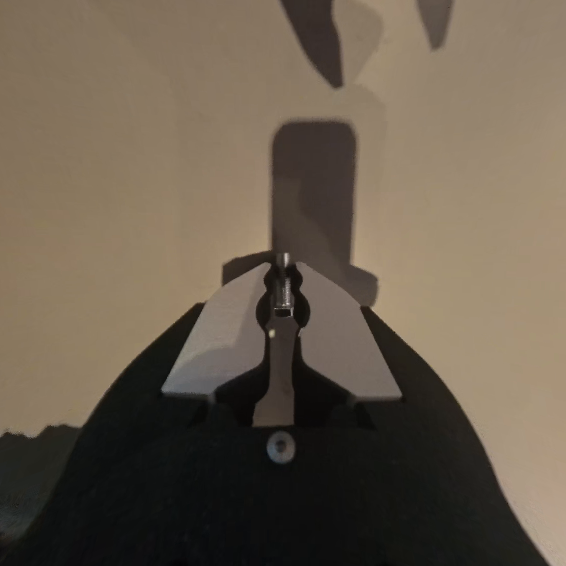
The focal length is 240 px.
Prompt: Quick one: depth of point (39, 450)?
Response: ~18.5 cm

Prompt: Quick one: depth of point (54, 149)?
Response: ~14.9 cm

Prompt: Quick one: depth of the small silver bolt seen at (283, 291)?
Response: ~13.7 cm

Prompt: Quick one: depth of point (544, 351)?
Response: ~13.7 cm

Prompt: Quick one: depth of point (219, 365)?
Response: ~7.0 cm

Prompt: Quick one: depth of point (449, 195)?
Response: ~13.1 cm

